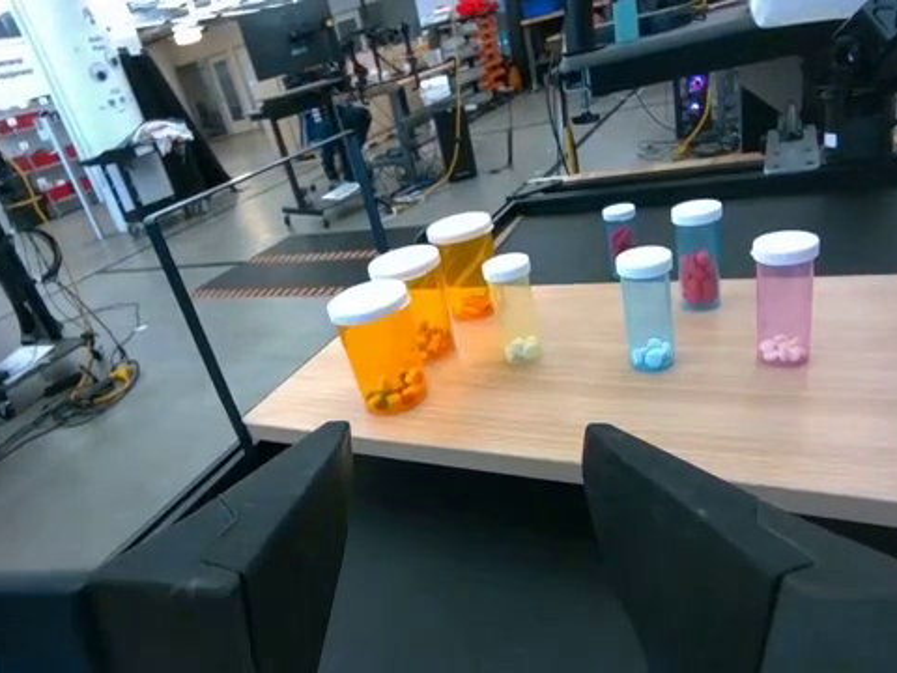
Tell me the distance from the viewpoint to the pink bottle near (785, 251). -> ~26.7 centimetres.
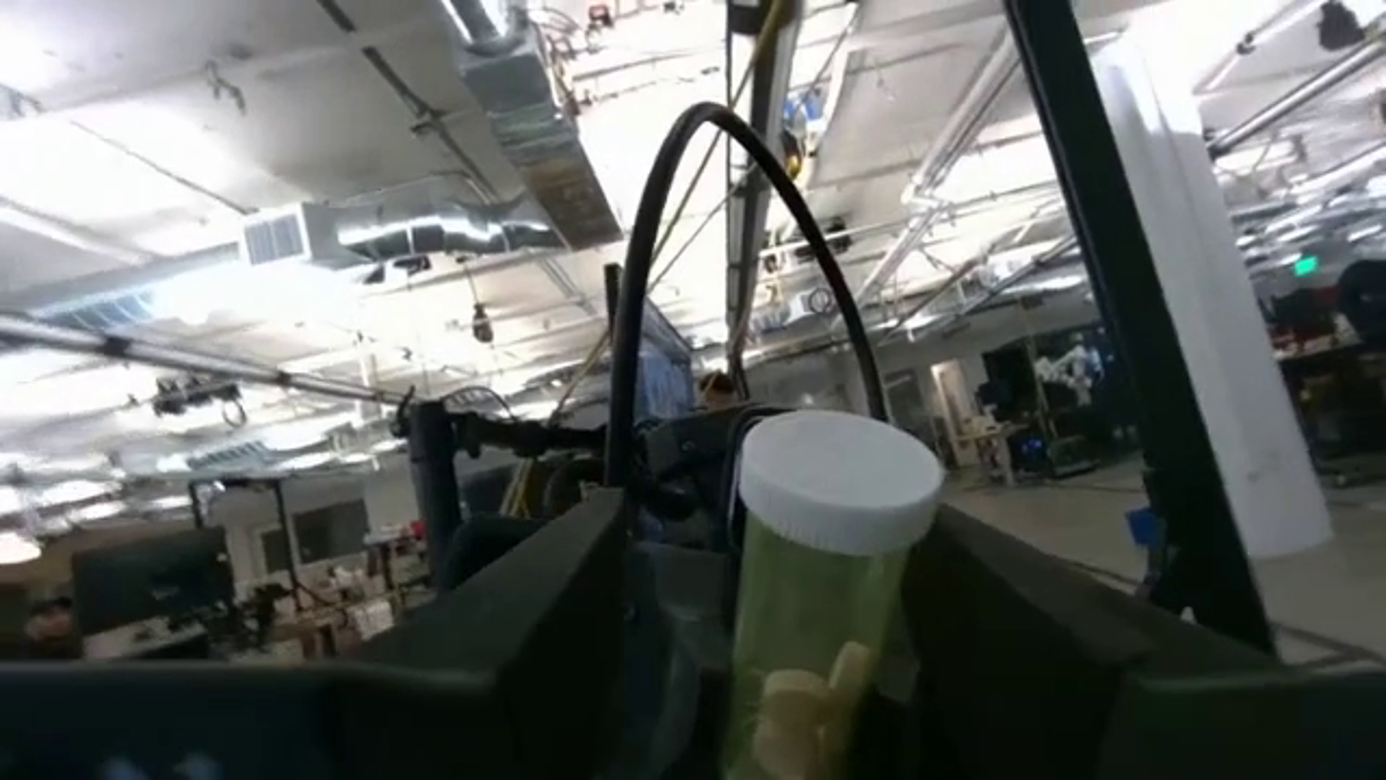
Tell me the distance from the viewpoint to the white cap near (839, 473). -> ~9.0 centimetres.
